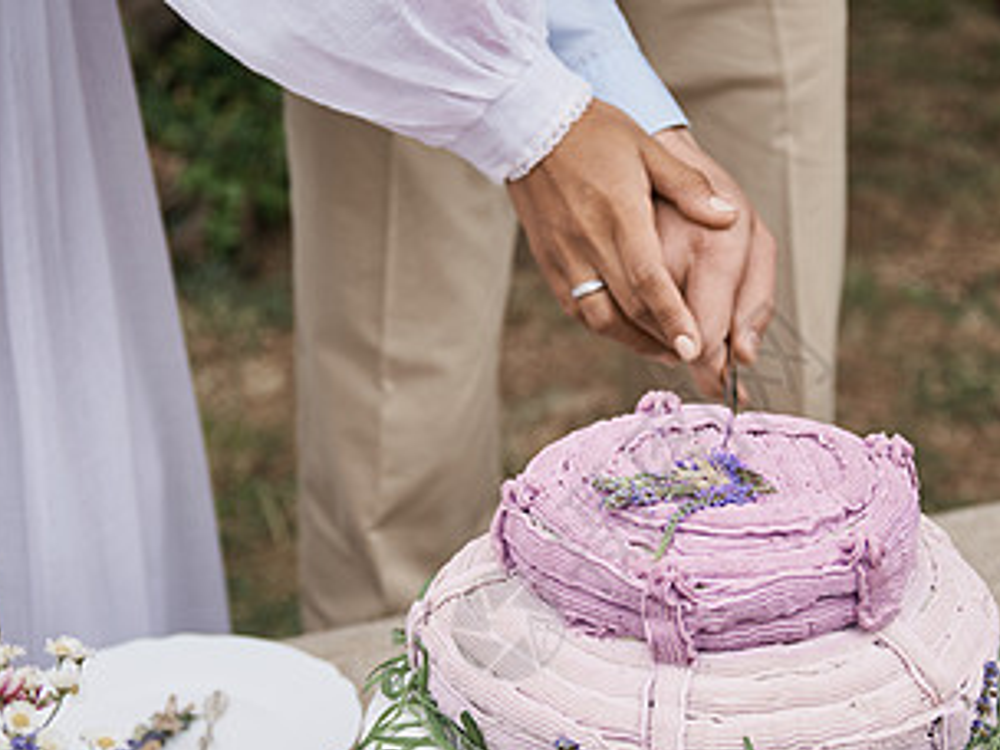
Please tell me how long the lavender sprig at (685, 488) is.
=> around 8 cm
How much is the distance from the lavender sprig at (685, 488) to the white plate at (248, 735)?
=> around 32 cm
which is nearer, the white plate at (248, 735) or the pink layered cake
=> the pink layered cake
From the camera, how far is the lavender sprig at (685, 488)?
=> around 123 cm
